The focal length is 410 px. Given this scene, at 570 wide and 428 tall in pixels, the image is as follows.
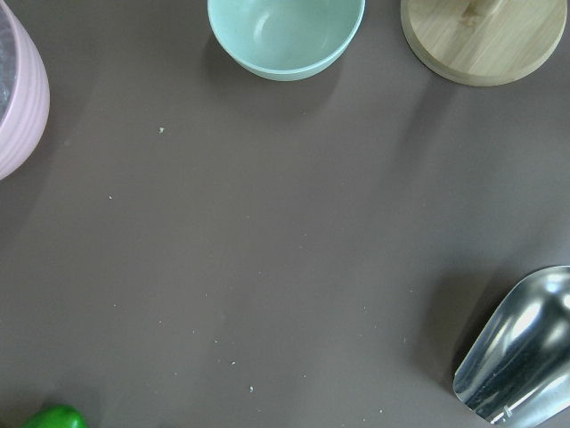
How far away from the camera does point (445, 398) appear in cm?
35.2

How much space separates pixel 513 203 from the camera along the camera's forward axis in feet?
1.208

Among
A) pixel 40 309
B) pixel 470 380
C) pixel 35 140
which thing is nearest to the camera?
pixel 470 380

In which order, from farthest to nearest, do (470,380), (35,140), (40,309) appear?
(40,309) → (35,140) → (470,380)

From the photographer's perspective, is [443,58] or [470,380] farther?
[443,58]

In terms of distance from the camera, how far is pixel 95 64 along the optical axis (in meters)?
0.420

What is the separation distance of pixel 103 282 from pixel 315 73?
10.85 inches

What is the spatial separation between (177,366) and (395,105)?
31.5 centimetres

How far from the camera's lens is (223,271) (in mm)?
382

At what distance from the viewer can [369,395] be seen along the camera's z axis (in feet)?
1.173

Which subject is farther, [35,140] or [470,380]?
[35,140]

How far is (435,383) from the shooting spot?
35.4 centimetres

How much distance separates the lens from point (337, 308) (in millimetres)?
369

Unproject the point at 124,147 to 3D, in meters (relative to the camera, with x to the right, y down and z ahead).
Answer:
(-0.159, -0.064, 0.406)

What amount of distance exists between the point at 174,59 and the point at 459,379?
394 millimetres

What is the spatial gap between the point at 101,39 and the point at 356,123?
0.905 feet

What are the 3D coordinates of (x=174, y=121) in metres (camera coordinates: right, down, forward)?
(-0.110, -0.089, 0.405)

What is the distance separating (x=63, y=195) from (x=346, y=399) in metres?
0.328

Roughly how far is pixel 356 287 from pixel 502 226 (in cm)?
14.1

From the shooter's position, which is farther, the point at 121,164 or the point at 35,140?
the point at 121,164

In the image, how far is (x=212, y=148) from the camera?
398 millimetres

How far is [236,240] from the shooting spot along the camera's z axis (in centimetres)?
38.5

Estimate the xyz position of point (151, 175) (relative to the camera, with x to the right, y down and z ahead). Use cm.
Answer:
(-13.0, -3.6, 40.0)
